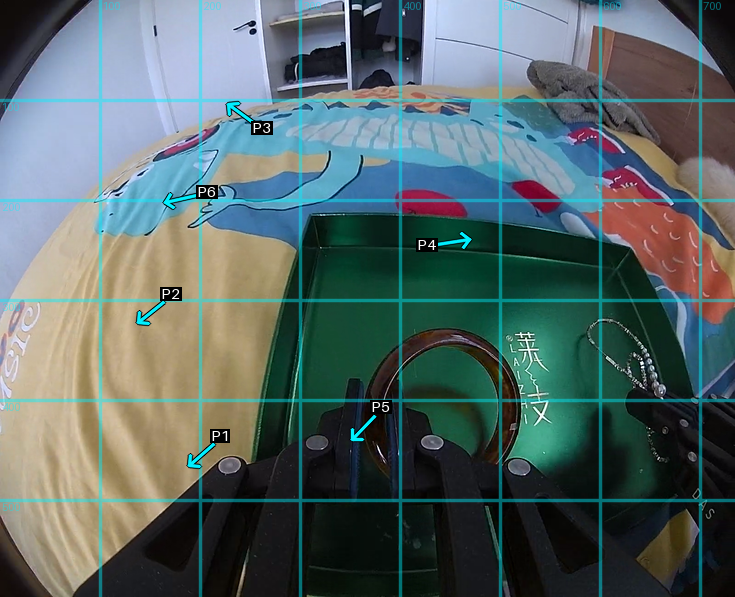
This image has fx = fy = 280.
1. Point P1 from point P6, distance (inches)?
13.6 inches
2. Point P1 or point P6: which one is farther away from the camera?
point P6
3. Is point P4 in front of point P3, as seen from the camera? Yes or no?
yes
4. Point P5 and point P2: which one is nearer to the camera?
point P5
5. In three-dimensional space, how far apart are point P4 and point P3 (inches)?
83.0 inches
